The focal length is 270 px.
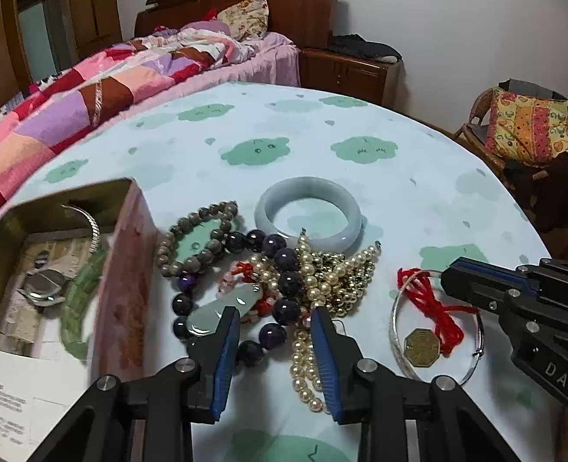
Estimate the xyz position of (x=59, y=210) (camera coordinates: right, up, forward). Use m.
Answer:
(-0.177, 0.020, 0.157)

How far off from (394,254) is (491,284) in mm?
72

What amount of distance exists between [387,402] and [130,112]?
97.7cm

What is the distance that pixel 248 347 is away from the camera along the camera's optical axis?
117 mm

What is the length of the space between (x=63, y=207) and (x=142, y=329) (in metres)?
0.121

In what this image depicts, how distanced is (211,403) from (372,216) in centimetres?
16.8

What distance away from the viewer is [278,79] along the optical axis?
4.193ft

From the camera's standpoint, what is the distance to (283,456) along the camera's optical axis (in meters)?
0.089

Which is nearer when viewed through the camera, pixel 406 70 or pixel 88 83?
pixel 88 83

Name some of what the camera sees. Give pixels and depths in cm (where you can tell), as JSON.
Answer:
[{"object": "patchwork quilt", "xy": [97, 102], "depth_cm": 64.4}, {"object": "cushion", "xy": [532, 128]}, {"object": "brown bead bracelet", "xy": [192, 233]}, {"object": "pale jade bangle", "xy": [308, 212]}, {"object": "jade pendant", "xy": [210, 315], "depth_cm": 12.5}, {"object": "cloud-print tablecloth", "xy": [423, 189], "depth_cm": 21.3}]

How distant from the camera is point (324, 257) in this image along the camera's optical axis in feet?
0.499

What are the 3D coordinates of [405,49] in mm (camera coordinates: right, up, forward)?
(779, 1154, 1280)

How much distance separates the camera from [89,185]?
15.1cm

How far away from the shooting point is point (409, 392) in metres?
0.064

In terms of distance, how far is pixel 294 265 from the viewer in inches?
5.46

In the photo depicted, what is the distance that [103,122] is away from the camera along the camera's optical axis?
677mm

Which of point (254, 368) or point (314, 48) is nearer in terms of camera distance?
point (254, 368)

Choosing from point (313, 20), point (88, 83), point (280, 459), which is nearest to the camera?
point (280, 459)
